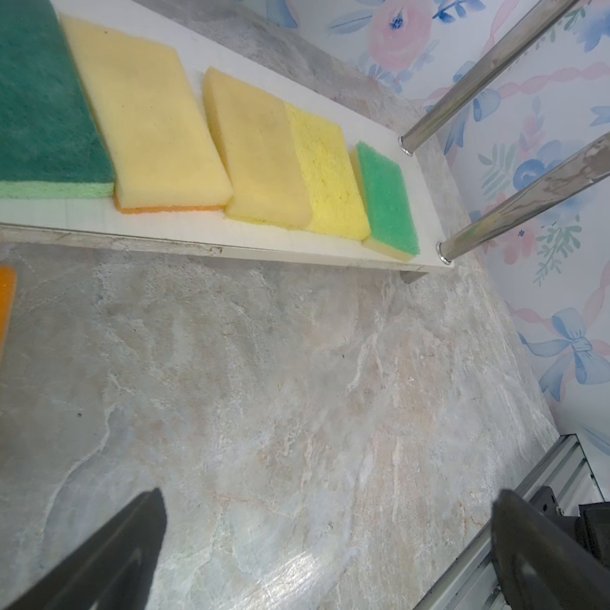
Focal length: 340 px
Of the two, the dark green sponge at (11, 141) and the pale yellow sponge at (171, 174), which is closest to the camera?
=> The dark green sponge
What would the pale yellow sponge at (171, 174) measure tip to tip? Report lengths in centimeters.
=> Approximately 11.8 centimeters
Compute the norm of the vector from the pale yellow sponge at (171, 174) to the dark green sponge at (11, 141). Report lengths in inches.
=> Approximately 2.9 inches
